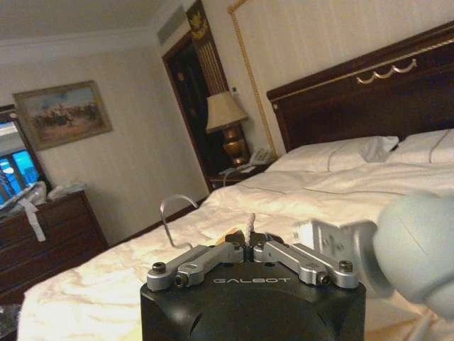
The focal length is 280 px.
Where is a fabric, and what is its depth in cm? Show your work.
Pixel: (345, 154)
Endpoints: (272, 164), (392, 148)
Apparent size = sqrt((392 - 272)^2 + (164 - 148)^2) = 121 px
Physical size ≈ 80.6 cm
Distance from the camera = focal length * physical size / apparent size = 280 * 80.6 / 121 = 186.5 cm
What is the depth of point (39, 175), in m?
2.961
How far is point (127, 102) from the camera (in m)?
3.549
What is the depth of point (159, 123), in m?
3.788
